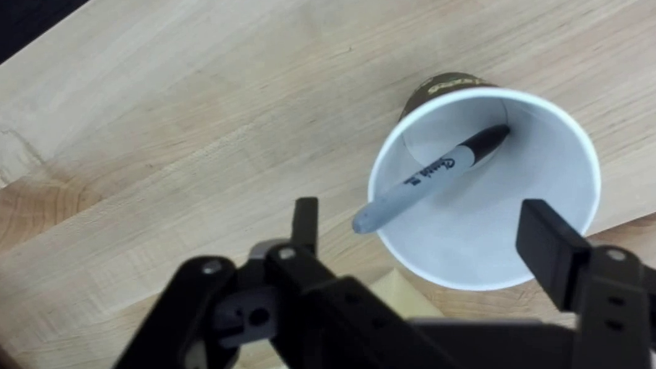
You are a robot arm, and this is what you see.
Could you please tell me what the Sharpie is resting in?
In the paper cup

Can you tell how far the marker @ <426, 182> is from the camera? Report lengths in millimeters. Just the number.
201

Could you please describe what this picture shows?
A grey Sharpie marker with a black cap rests in a paper cup with a white interior on a light wooden surface, with black gripper fingers at the bottom of the view.

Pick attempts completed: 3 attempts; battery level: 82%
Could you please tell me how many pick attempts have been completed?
3 pick attempts have been completed.

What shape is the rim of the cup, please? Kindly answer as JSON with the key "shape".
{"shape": "round"}

